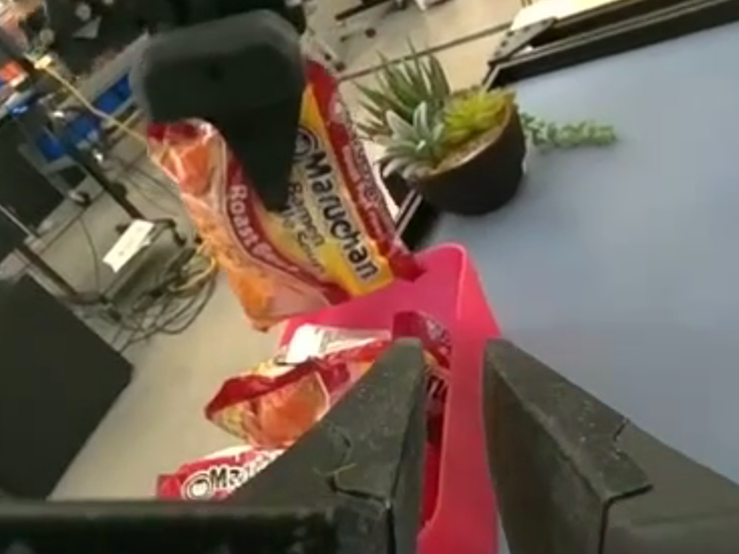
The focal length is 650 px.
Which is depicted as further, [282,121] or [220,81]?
[282,121]

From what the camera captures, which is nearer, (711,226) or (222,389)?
(222,389)

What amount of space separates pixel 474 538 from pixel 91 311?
335.9 cm

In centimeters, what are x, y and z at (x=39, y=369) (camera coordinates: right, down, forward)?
(-119.6, 33.3, 241.4)

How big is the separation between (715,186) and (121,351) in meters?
2.876

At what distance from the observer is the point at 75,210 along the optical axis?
482.0cm

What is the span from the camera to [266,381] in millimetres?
301

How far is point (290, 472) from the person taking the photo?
0.209 ft

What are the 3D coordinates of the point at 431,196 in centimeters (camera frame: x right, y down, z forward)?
(4.9, -6.3, 50.3)

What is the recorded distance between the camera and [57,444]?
2.442 meters

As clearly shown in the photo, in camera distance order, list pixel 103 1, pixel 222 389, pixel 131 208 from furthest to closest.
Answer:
pixel 131 208 > pixel 222 389 > pixel 103 1

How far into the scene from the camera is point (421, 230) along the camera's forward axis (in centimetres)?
54.3

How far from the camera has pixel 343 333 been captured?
0.306 metres

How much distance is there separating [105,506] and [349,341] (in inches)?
10.33

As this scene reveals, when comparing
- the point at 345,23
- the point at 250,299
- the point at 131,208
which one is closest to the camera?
the point at 250,299

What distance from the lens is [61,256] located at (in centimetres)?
416.4

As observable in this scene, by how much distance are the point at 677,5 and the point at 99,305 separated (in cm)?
319.9

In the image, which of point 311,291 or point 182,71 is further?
point 311,291

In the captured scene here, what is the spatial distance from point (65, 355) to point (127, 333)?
0.566 m

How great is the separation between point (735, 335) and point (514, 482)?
281 millimetres

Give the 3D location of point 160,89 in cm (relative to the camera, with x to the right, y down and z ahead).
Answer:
(-7.2, -6.4, 22.3)

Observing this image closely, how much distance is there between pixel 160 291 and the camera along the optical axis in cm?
319.6

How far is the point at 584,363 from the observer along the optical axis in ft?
1.167
